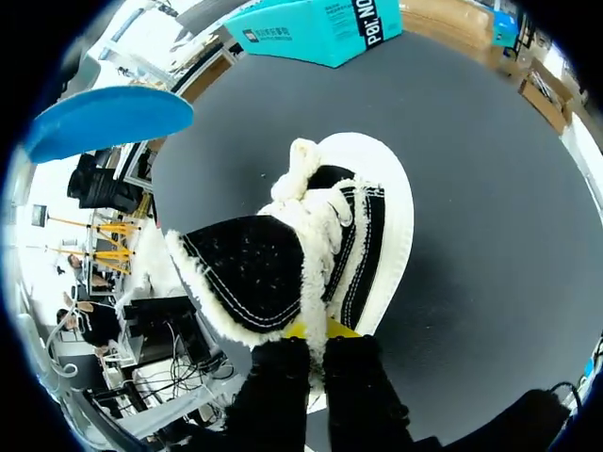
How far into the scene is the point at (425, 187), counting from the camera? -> 18.2 centimeters
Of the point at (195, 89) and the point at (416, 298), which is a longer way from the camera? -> The point at (195, 89)
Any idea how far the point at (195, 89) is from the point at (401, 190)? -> 128.7 centimeters
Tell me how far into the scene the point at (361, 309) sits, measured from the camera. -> 17.7 centimeters
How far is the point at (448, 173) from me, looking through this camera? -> 17.4 centimeters
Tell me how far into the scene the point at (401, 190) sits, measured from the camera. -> 18.4 centimeters
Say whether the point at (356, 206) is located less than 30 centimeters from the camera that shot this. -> Yep
